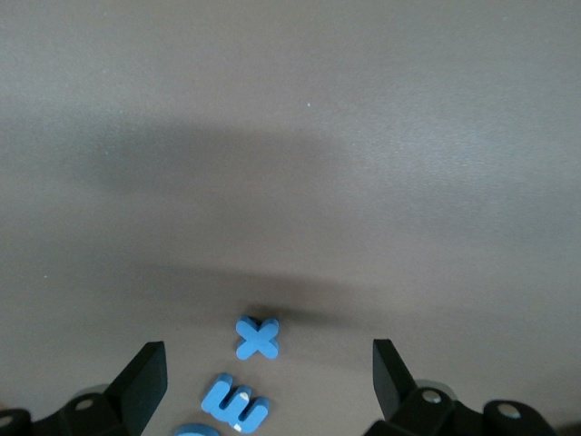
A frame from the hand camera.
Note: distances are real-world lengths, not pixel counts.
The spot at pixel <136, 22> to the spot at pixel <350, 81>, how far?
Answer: About 115mm apart.
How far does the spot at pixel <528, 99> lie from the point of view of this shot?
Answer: Roughly 182mm from the viewpoint.
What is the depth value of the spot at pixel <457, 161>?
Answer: About 188mm from the camera.
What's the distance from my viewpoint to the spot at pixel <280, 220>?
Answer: Approximately 197mm.
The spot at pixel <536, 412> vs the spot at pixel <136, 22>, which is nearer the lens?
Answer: The spot at pixel <536, 412> is closest.
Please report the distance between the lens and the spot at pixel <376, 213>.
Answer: Its depth is about 195mm.
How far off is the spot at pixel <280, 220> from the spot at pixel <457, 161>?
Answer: Looks like 101mm.
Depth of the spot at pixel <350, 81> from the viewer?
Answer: Looks like 182mm.
